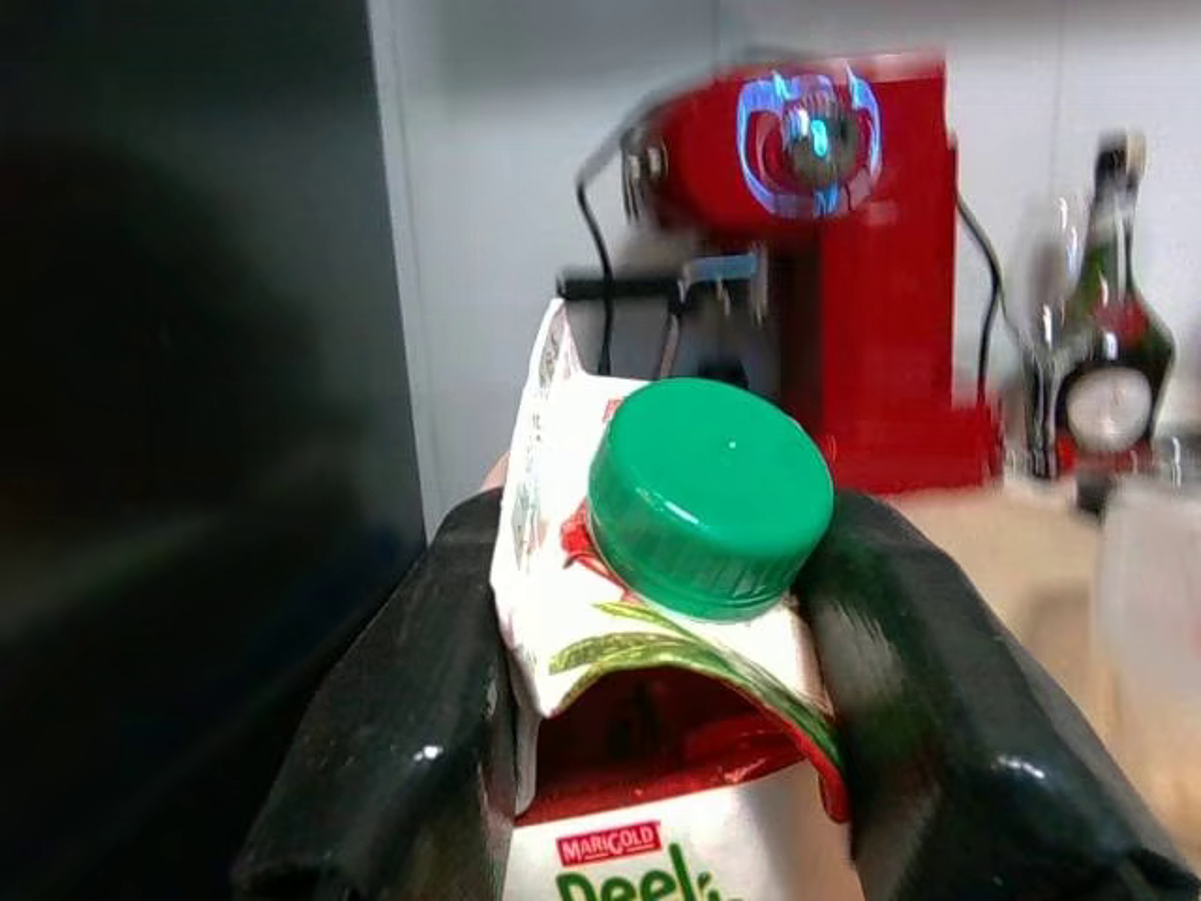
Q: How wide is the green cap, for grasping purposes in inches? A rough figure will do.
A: around 1 in
